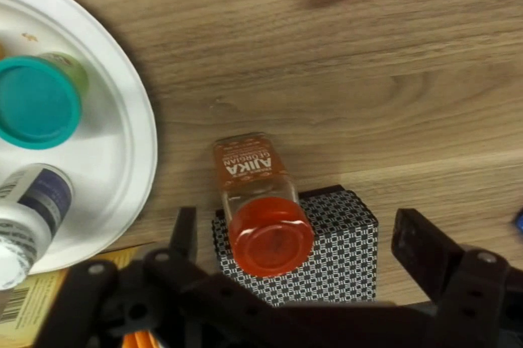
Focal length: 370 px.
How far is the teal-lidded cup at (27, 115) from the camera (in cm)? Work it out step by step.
True size ~ 5.1 cm
Edge pixels: (24, 148), (34, 56)
Size in the image = sqrt((34 - 24)**2 + (148 - 56)**2) = 93 px
Depth = focal length * true size / size in the image = 370 * 5.1 / 93 = 20.3 cm
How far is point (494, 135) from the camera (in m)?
0.304
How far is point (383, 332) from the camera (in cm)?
8.6
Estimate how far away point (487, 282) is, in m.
0.096
